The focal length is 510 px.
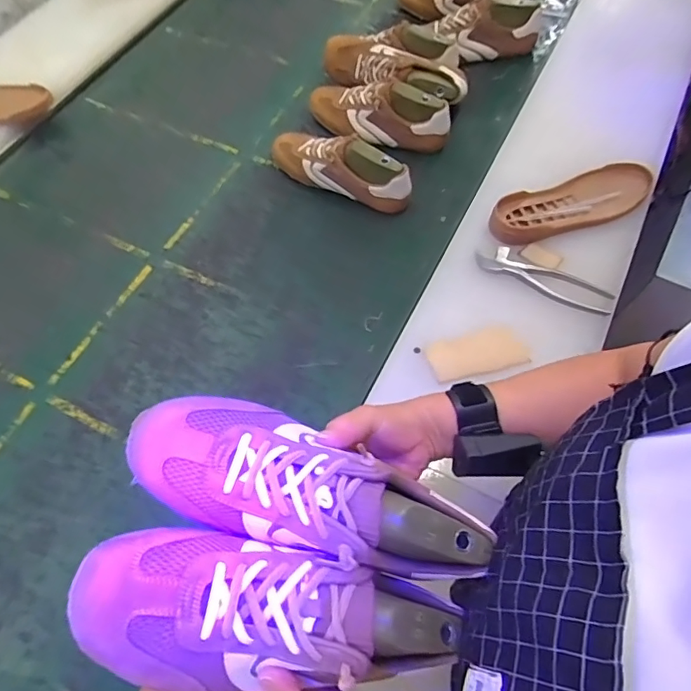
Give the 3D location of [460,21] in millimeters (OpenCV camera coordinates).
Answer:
(231, -651, 1023)

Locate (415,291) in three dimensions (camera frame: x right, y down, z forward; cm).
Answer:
(10.8, -8.4, 78.9)

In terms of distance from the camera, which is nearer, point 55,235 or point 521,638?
point 521,638

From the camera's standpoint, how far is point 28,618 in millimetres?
596

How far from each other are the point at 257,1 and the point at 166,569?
4.409 feet

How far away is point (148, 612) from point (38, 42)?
140.7cm

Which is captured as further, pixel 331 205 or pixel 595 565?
pixel 331 205

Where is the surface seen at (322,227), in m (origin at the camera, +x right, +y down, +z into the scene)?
(-0.038, -0.199, 0.861)

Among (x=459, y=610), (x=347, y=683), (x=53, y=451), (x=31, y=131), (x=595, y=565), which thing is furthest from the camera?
(x=31, y=131)

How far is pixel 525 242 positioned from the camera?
2.462 ft

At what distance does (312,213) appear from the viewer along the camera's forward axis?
2.872 ft

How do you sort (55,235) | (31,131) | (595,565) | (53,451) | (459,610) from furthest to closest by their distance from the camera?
(31,131) > (55,235) > (53,451) > (459,610) > (595,565)

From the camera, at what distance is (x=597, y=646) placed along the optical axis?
0.764 ft

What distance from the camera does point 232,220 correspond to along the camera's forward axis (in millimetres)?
883

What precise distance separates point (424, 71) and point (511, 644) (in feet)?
3.034

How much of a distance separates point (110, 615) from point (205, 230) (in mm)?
698

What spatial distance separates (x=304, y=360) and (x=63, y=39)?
108.7cm

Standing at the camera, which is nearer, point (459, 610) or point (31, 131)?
point (459, 610)

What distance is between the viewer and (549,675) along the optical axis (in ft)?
0.802

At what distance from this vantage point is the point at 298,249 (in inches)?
32.90

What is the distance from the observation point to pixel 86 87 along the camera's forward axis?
1101mm

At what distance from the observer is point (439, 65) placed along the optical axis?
92.8 centimetres

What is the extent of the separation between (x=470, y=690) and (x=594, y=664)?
0.305 ft
